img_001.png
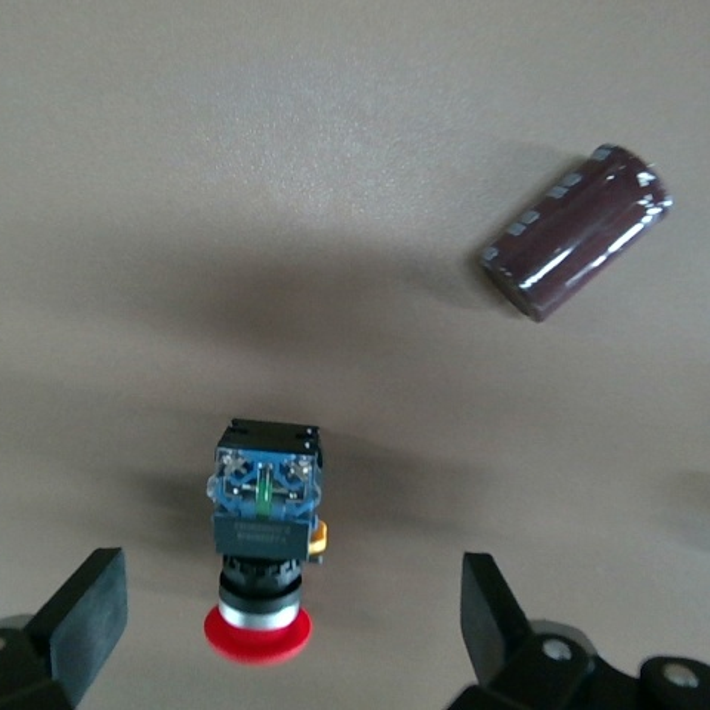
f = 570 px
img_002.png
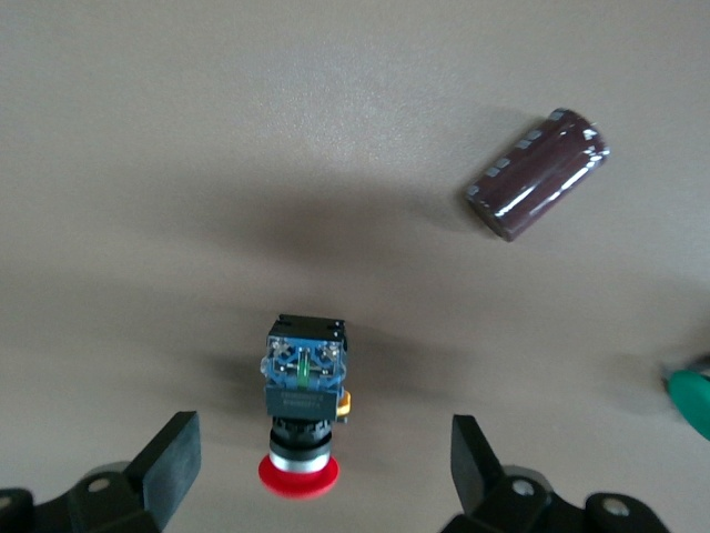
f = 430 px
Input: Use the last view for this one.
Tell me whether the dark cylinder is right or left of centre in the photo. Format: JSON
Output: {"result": "right"}
